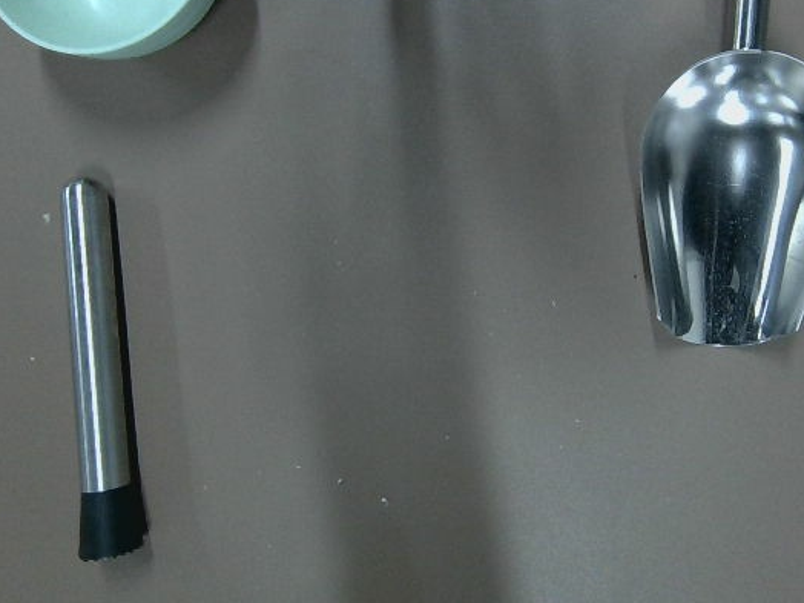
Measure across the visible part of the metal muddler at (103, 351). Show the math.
Physical size ≈ 20.2 cm
Endpoints: (96, 184), (113, 556)
Size in pixels = sqrt((113 - 96)^2 + (556 - 184)^2) = 372 px
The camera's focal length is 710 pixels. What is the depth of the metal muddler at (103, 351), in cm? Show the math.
Depth = focal length * physical size / size in pixels = 710 * 20.2 / 372 = 38.6 cm
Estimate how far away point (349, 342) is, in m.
0.392
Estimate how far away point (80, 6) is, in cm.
40.3
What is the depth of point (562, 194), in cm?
38.4
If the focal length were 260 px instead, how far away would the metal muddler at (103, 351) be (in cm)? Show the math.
Depth = focal length * physical size / size in pixels = 260 * 20.2 / 372 = 14.1 cm
